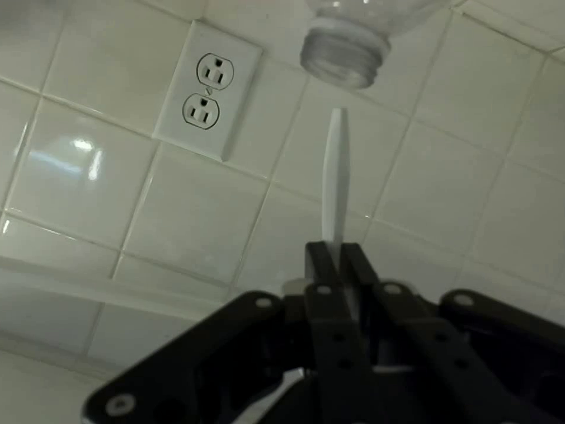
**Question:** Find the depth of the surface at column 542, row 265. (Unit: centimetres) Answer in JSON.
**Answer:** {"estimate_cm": 48.1}

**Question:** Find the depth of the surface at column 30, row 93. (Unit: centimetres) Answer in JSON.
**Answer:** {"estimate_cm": 37.4}

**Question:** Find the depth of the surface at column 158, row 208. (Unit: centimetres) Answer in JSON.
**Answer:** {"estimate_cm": 40.3}

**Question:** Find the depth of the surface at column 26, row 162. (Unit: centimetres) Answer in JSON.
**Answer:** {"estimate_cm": 38.0}

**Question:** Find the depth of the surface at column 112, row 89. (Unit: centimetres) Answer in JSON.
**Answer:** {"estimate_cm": 38.5}

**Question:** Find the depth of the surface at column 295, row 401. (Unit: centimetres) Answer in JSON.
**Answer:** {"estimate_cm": 8.7}

